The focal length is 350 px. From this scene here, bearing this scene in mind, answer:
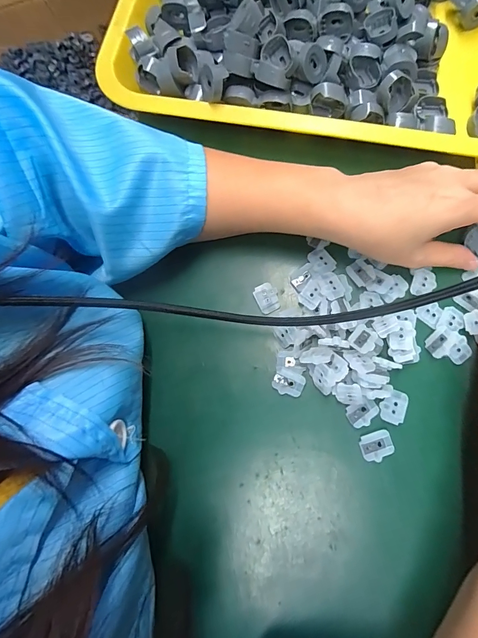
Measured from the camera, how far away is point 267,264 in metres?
0.268

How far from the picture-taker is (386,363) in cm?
22.6

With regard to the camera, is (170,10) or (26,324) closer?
(26,324)

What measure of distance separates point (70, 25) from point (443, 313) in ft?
4.086

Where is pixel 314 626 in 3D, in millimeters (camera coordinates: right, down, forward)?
(51, 186, 234)

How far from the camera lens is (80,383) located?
8.43 inches

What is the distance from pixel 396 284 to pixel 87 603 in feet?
0.788

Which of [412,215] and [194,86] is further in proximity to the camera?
[194,86]

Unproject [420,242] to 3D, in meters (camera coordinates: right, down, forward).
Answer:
(0.122, -0.052, 0.207)

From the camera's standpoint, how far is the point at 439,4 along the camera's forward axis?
267mm

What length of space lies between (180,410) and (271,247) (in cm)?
13.7

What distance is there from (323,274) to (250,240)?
6.4cm

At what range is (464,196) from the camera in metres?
0.187

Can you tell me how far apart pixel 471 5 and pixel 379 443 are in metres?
0.370

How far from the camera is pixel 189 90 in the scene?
0.883ft

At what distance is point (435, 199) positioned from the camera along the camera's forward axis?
0.190 m

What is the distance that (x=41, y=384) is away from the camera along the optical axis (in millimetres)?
209

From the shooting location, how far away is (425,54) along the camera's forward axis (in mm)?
238

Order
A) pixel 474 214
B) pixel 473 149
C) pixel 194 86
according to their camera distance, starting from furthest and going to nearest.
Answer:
pixel 194 86
pixel 473 149
pixel 474 214

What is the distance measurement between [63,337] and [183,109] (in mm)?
187

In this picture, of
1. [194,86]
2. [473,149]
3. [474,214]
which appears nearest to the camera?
[474,214]

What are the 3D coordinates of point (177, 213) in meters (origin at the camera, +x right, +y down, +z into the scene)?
(-0.037, -0.072, 0.228)
